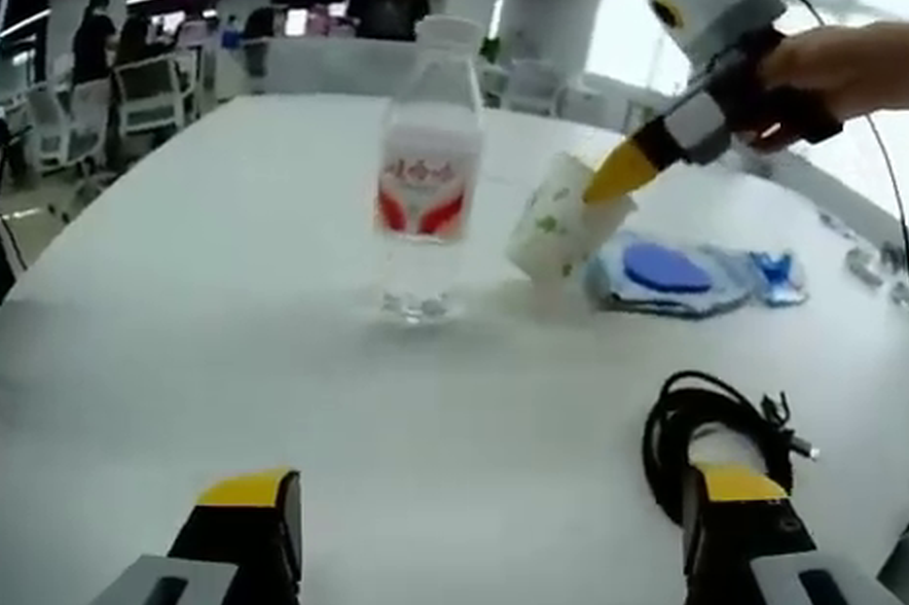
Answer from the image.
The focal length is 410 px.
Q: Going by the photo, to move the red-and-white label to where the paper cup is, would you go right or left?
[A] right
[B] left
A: [A]
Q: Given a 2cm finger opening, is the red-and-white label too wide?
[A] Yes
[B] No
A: [A]
